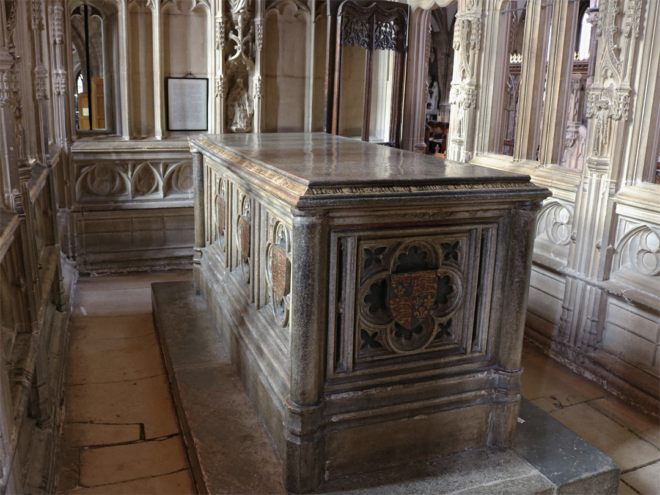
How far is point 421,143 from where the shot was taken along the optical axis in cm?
712

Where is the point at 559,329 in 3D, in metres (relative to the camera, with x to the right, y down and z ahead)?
(1.71, 0.61, 4.58)

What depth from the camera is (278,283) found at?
2.71 metres

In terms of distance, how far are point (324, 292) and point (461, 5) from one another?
405 centimetres

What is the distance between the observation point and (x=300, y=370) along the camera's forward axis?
7.66ft

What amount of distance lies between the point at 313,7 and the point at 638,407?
15.9 ft

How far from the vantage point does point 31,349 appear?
9.29 feet

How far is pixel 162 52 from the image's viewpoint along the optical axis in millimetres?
6172

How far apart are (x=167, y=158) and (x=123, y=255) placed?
1.09m

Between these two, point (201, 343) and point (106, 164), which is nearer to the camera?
point (201, 343)

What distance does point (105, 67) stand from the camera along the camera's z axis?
6.46m

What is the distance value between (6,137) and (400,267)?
184 cm

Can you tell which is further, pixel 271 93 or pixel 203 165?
pixel 271 93

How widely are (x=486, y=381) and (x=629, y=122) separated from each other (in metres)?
2.31

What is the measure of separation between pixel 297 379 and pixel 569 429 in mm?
1415

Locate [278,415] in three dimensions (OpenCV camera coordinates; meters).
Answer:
(-0.22, 0.73, 2.66)

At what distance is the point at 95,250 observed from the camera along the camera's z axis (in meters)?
6.25

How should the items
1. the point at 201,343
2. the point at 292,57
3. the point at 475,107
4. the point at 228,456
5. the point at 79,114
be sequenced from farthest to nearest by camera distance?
the point at 79,114 → the point at 292,57 → the point at 475,107 → the point at 201,343 → the point at 228,456

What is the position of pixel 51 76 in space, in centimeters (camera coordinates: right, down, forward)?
(-256, -158, 565)

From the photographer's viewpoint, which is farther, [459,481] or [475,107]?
[475,107]

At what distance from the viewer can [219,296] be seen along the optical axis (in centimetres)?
391

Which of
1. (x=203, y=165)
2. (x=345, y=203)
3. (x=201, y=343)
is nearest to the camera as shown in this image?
(x=345, y=203)

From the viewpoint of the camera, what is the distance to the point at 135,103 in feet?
20.7
